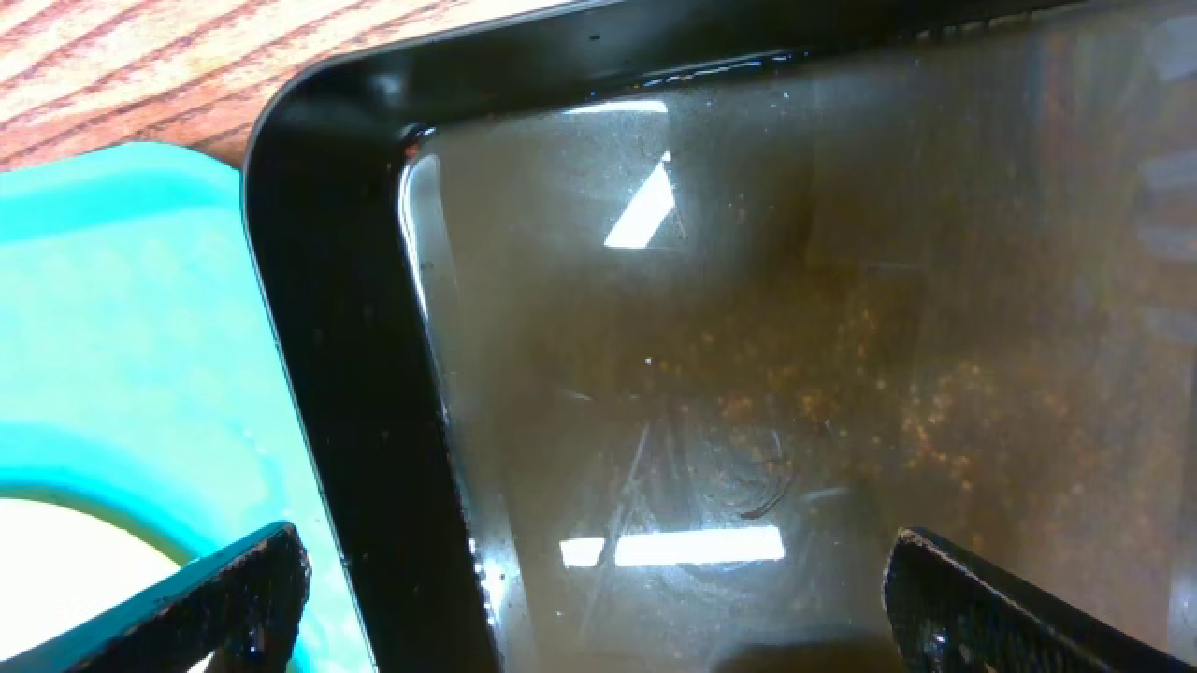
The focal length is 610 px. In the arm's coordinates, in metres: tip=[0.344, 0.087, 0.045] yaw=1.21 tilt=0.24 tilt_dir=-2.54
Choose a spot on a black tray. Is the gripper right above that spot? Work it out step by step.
Black tray: pixel (337, 281)
Going straight down, the gripper lands at: (637, 417)
Offset right in the picture ≈ -0.060 m
Offset up in the picture ≈ 0.035 m
Picture right, in the arm's axes = (cos(yaw), sin(yaw)) = (cos(1.21), sin(1.21)) = (0.353, 0.936)
Picture up, in the arm's axes = (-sin(yaw), cos(yaw)) = (-0.936, 0.353)
Move = offset right * picture right + offset up * picture up = -0.060 * (0.353, 0.936) + 0.035 * (-0.936, 0.353) = (-0.054, -0.044) m
New position = tip + move = (0.344, 0.087) + (-0.054, -0.044) = (0.290, 0.043) m
Length of the move = sqrt((-0.054)^2 + (-0.044)^2) = 0.070 m
Lined up (within 0.02 m)? 0.070 >= 0.02, so no
